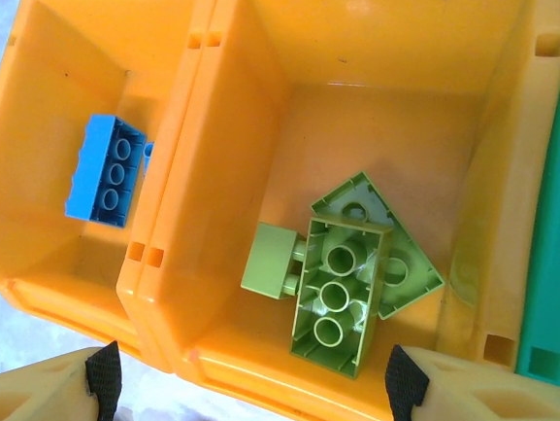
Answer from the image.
What's the along-axis gap between the gripper tips and the small blue brick near (110, 155), in meters? A rough figure will do.
Answer:
0.16
Say whether the small blue brick near (110, 155) is left of the gripper. True or false?
Answer:
True.
